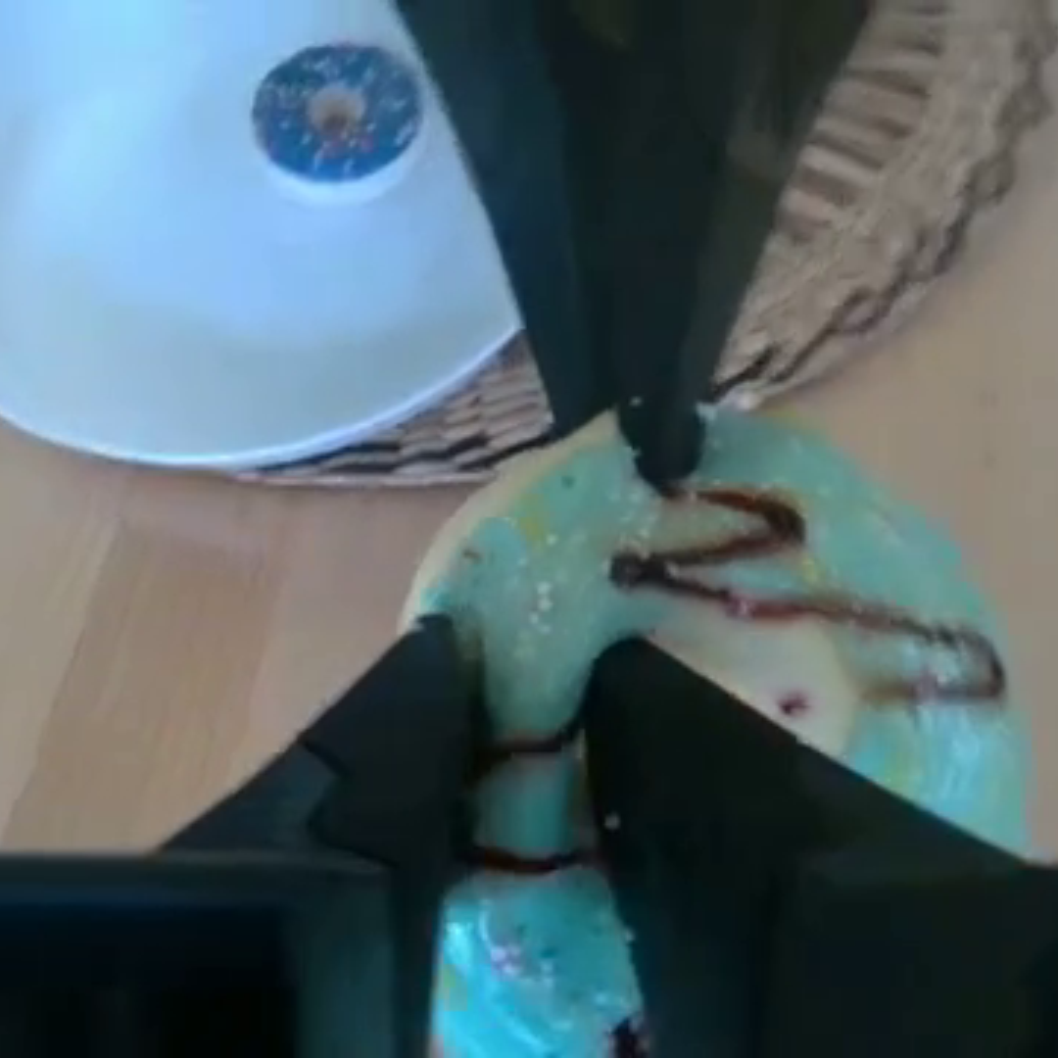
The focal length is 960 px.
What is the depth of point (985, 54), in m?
0.274
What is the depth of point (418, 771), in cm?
7.3
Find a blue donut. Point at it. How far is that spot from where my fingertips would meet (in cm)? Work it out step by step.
Where the fingertips would meet: pixel (510, 689), depth ≈ 10.9 cm
Blue donut: pixel (339, 98), depth ≈ 26.1 cm
Forward = object depth − fingertip depth = 26.1 − 10.9 = 15.2 cm
Right of the fingertips ≈ -3.2 cm
Down from the fingertips ≈ -13.6 cm
Straight-line distance = √(forward² + right² + down²) = √(15.2² + (-3.2)² + (-13.6)²) = 20.6 cm
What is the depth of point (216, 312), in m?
0.260
